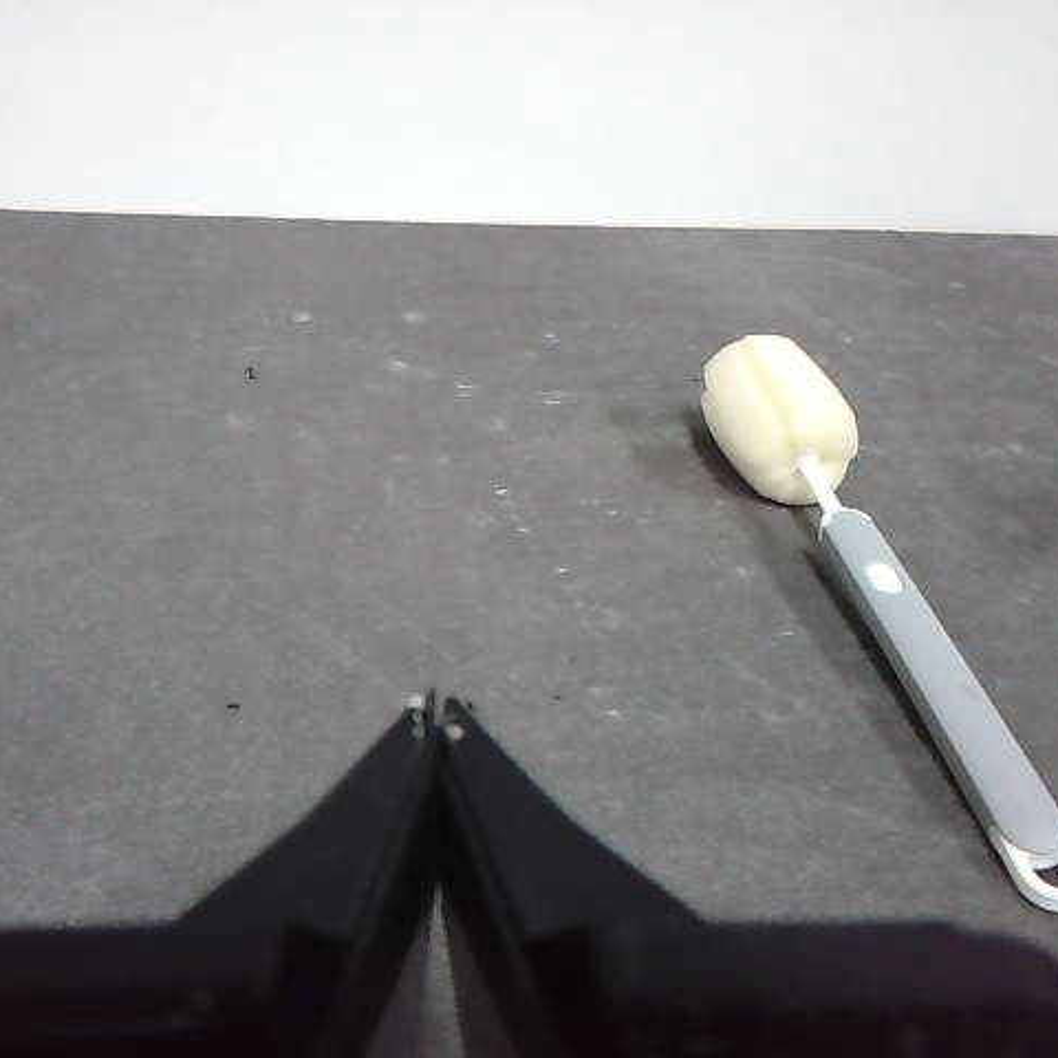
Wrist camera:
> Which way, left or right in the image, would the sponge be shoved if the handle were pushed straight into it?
left
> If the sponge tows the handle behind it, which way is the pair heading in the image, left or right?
left
